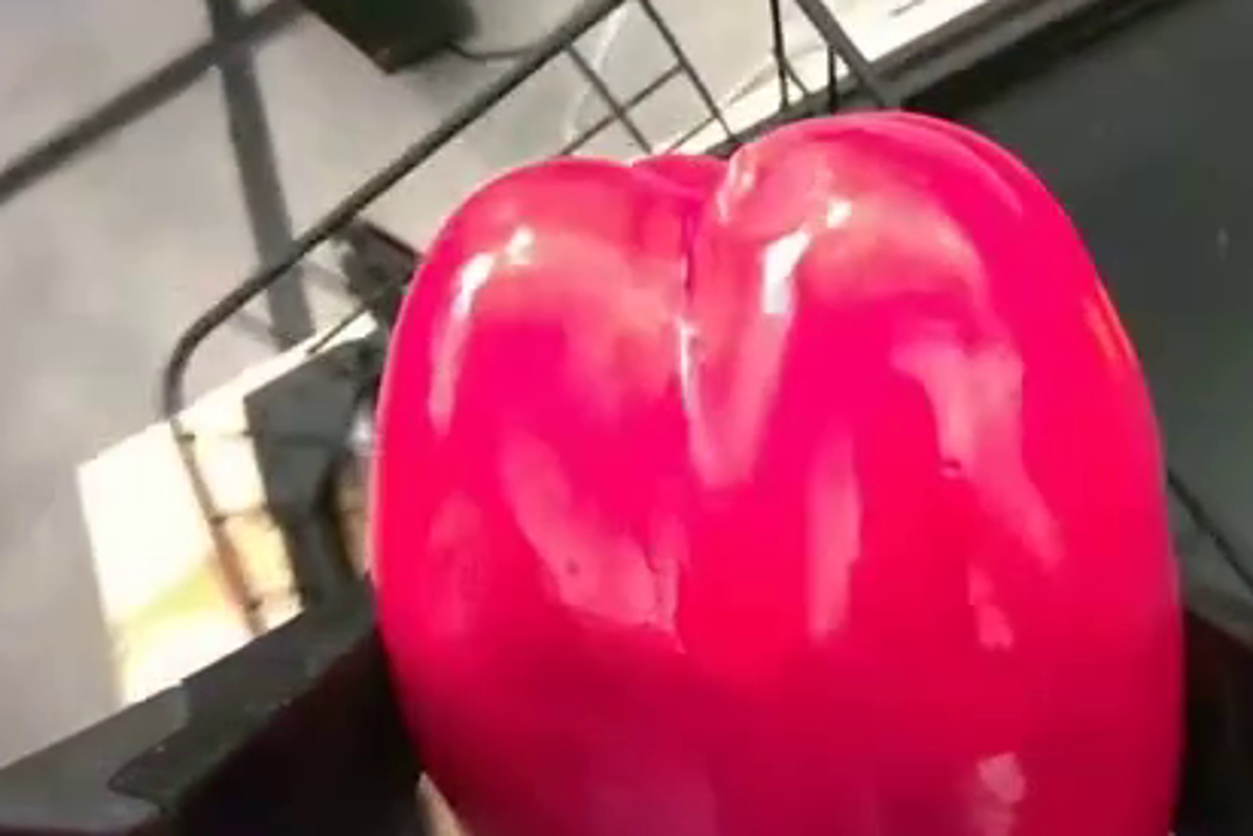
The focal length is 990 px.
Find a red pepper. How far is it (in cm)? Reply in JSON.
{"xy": [774, 527], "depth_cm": 7.3}
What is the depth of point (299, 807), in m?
0.074
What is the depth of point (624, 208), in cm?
8.4
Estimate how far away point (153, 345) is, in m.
1.543
